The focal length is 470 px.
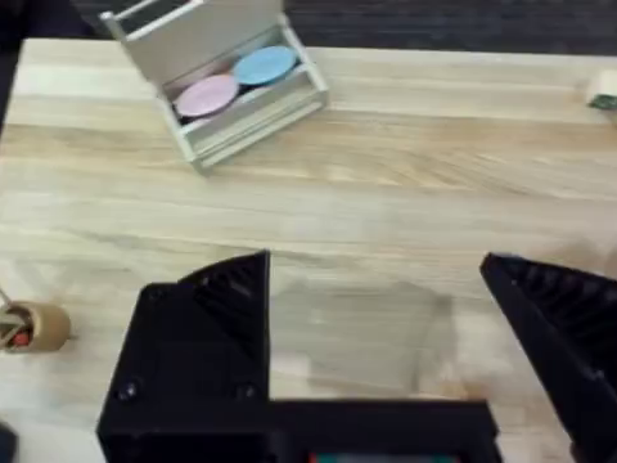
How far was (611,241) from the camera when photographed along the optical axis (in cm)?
53.7

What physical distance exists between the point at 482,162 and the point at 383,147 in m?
0.115

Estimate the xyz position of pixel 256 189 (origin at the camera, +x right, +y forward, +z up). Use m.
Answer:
(-0.065, 0.573, 0.051)

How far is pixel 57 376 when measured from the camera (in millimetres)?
529

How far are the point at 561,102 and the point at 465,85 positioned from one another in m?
0.109

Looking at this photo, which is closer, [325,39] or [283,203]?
[283,203]

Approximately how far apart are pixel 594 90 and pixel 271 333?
0.455 m

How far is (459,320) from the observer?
0.523 metres

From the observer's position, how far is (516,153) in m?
0.566

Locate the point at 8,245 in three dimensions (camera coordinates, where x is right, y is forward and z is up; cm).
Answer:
(-38.7, 57.4, -1.7)

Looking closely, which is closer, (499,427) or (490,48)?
(499,427)

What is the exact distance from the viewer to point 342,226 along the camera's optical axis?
55.6 centimetres

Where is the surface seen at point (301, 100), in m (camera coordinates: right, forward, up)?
(-0.009, 0.574, 0.159)

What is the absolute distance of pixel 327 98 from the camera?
0.574 meters

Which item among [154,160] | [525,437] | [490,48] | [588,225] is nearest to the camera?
[525,437]

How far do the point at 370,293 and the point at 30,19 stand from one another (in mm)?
1190

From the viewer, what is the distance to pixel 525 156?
1.853 feet

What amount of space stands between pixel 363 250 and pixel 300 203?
93mm

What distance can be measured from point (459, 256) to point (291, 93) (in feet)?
0.910

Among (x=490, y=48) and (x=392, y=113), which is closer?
(x=392, y=113)

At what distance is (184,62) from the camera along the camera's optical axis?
0.569 metres

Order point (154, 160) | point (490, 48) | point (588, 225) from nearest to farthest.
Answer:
point (588, 225) < point (154, 160) < point (490, 48)

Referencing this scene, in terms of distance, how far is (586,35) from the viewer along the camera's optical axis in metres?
1.571
